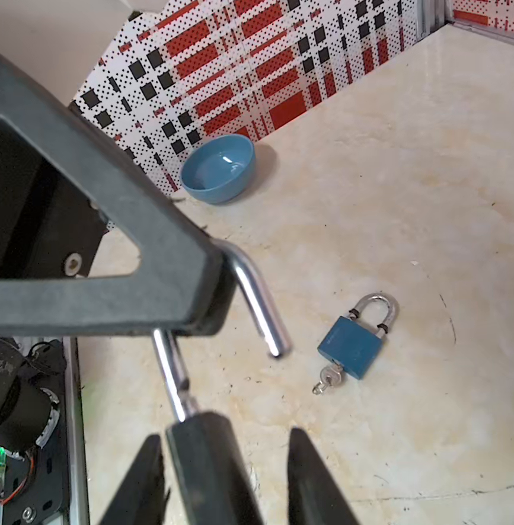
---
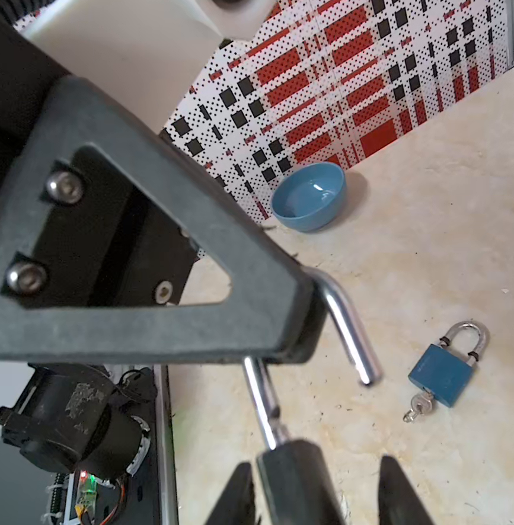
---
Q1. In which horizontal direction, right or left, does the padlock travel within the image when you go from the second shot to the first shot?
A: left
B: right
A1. A

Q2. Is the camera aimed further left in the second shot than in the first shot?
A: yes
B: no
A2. A

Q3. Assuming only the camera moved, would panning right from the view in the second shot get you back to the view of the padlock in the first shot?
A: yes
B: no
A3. A

